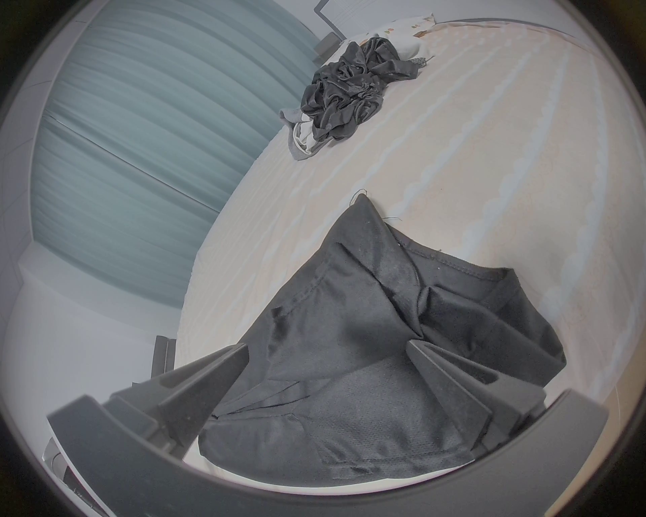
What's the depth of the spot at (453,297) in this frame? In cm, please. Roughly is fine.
10 cm.
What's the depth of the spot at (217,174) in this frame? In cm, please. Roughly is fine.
125 cm.
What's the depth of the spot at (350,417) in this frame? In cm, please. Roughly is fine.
10 cm.
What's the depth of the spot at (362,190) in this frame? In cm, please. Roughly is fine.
21 cm.
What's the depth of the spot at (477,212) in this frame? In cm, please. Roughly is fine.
11 cm.
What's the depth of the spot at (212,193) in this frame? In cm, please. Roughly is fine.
133 cm.
